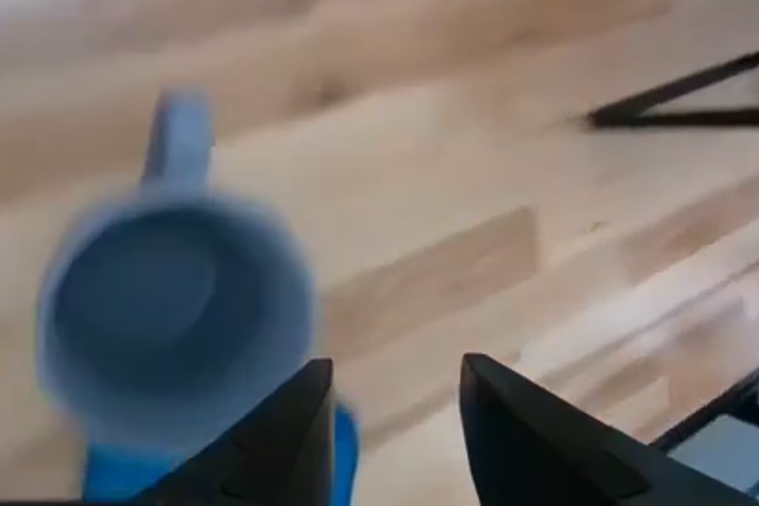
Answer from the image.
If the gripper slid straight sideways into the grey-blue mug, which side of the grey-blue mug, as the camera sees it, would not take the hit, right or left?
left

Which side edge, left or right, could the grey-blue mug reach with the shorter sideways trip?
left

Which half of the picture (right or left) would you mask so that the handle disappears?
left

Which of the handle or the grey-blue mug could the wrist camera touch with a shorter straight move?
the handle

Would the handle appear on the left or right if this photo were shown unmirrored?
left

